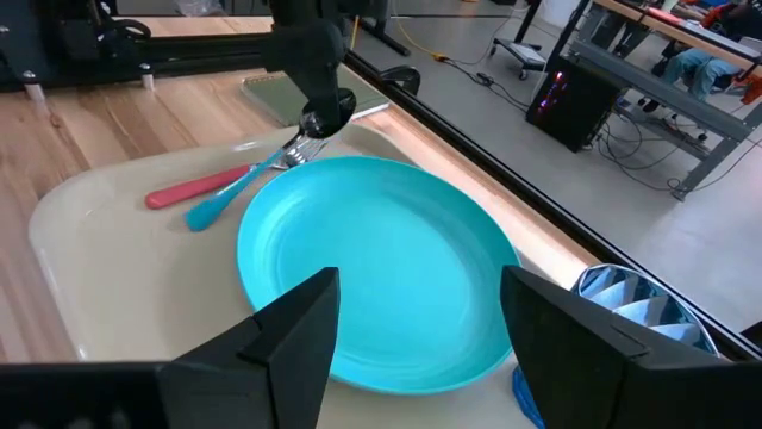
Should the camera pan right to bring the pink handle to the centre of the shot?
no

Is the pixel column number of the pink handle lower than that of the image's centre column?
yes

